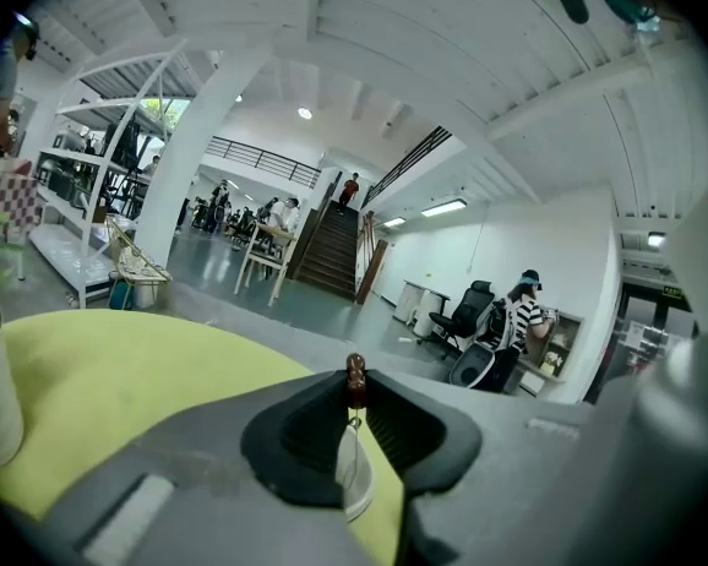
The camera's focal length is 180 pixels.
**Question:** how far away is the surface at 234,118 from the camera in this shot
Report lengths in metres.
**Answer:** Looks like 4.202 m.

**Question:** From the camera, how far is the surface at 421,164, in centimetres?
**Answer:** About 246.4 cm from the camera.

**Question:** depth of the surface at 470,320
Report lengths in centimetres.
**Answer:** The camera is 206.8 cm from the surface at 470,320.

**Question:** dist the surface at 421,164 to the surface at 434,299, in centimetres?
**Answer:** Approximately 207.6 cm.

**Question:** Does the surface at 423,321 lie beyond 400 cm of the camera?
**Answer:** no

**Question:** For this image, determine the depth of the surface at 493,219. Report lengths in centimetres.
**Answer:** 239.5 cm from the camera.

